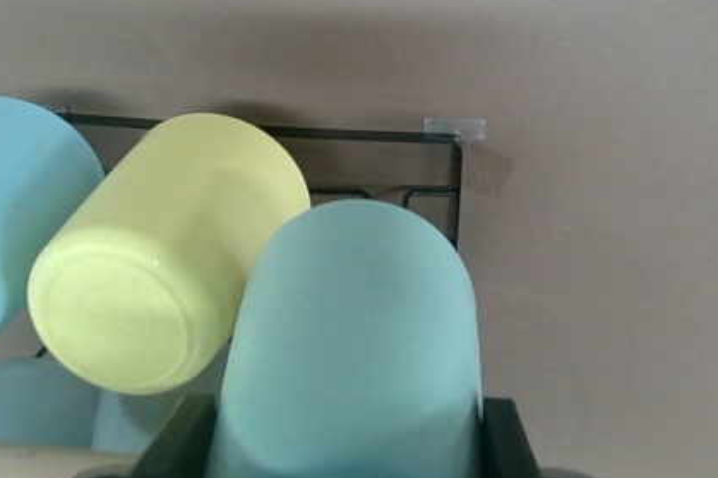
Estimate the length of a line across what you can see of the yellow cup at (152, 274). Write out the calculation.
Real span ≈ 9.8 cm
Endpoints: (72, 369), (268, 138)
Apparent span = sqrt((268 - 72)^2 + (369 - 138)^2) = 303 px
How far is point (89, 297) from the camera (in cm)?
18.4
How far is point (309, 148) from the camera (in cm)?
33.6
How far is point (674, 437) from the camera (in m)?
0.386
